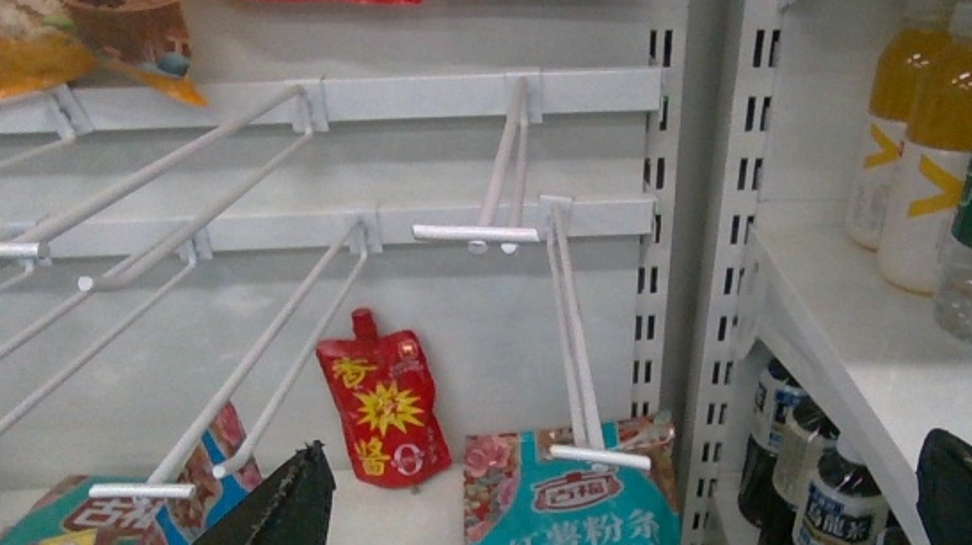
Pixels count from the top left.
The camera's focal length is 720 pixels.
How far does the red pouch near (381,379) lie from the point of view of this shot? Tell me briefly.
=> In this image, the depth of the red pouch near (381,379) is roughly 634 mm.
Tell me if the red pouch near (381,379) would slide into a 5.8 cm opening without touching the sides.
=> no
